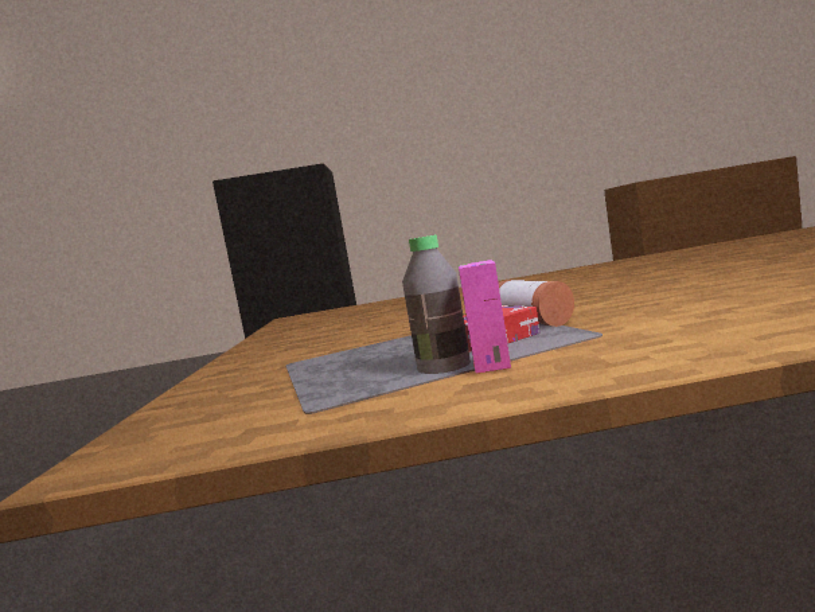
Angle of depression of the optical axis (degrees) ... 8
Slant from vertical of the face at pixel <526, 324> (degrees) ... 0
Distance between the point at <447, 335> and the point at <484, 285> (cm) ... 6.8
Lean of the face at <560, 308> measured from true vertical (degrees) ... 0
